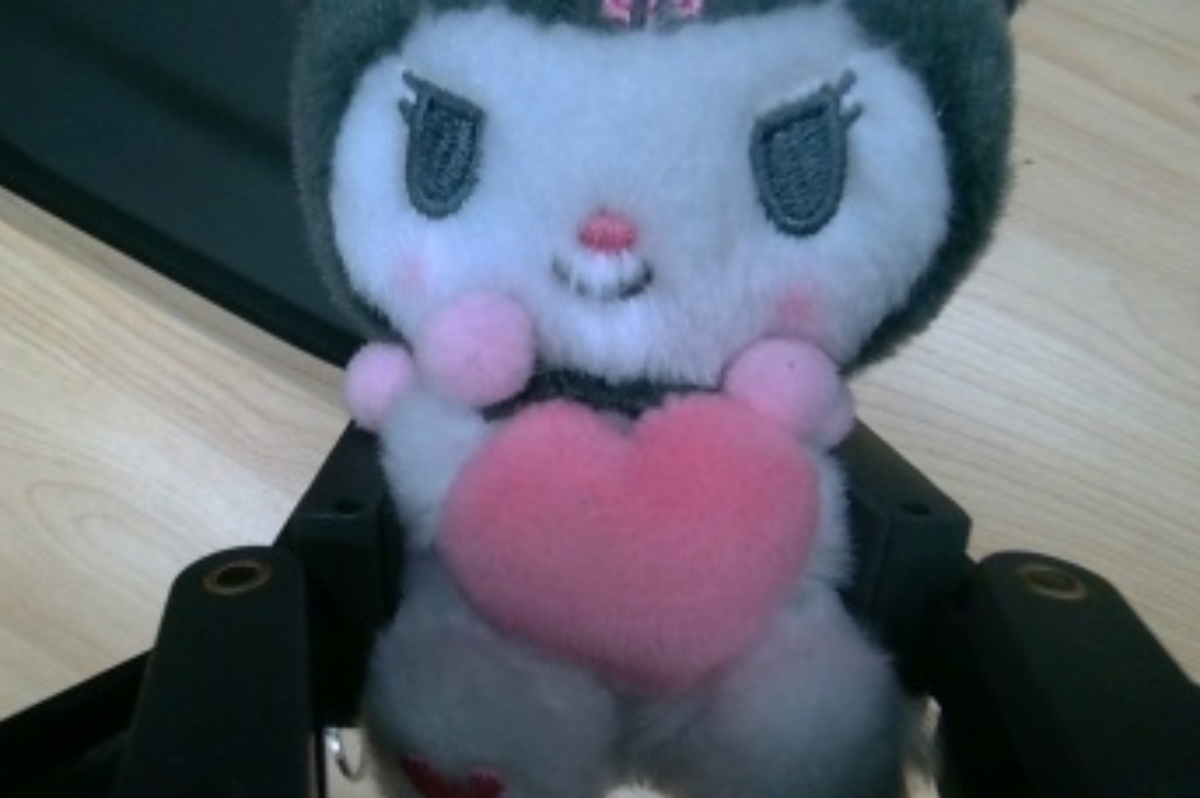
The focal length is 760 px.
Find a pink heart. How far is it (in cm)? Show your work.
Pixel: (624, 540)
Endpoints: (481, 452), (786, 591)
Size in the image = sqrt((786 - 481)**2 + (591 - 452)**2) = 335 px
Actual size ~ 3.2 cm
Distance from the camera = focal length * actual size / size in the image = 760 * 3.2 / 335 = 7.3 cm
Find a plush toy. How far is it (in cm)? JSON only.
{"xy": [655, 197], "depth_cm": 7.0}
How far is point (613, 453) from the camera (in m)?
0.072
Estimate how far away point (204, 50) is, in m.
0.261
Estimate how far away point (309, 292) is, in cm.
25.5
